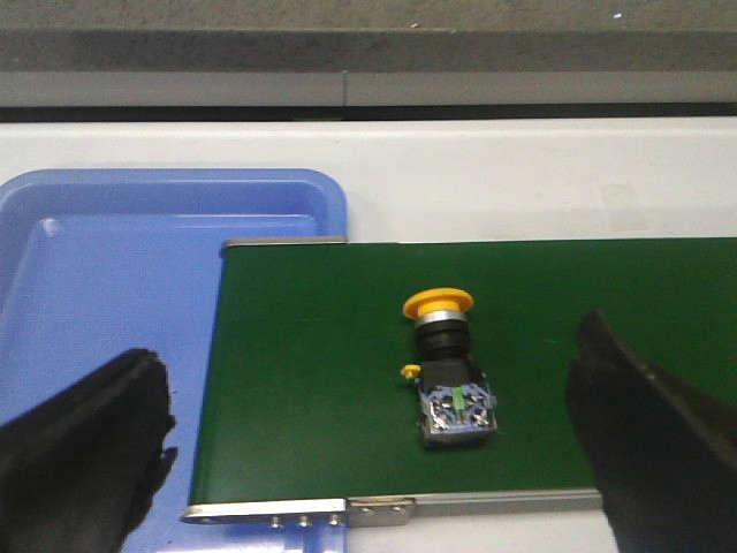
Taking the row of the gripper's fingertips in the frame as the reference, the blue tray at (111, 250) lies above it.
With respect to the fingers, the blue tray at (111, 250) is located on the left.
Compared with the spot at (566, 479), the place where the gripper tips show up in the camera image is higher.
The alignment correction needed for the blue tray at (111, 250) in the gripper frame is 18.4 centimeters left and 7.2 centimeters down.
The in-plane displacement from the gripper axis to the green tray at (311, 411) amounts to 2.7 centimeters left and 10.8 centimeters down.
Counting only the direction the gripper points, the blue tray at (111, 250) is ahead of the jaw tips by 29.6 centimeters.
